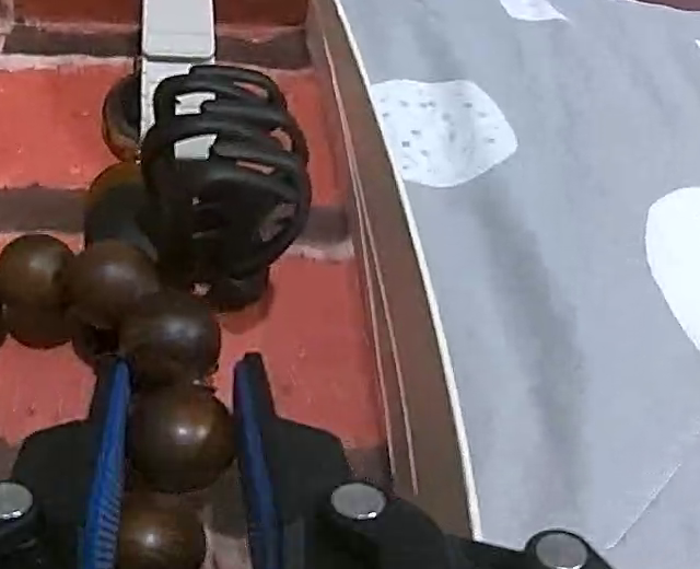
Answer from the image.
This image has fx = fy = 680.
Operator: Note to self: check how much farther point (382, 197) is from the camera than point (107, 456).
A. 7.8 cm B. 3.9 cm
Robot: A
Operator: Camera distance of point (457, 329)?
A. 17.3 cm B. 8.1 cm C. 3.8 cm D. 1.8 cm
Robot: A
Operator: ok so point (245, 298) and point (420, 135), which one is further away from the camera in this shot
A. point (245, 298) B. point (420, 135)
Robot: B
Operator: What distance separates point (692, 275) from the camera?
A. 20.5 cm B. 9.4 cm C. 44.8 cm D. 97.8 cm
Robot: A
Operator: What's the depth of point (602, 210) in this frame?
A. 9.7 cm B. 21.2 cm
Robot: B
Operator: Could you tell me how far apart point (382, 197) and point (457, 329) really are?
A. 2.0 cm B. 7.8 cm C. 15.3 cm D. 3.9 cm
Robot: D
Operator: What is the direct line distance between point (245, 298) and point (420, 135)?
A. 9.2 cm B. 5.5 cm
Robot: A
